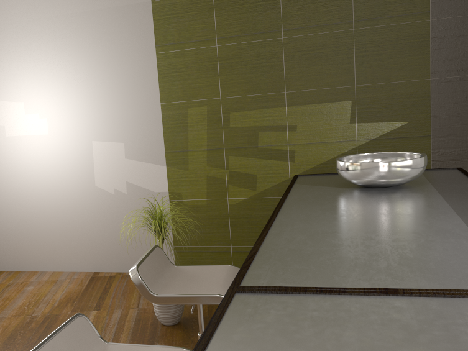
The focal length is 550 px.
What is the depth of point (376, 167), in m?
1.972
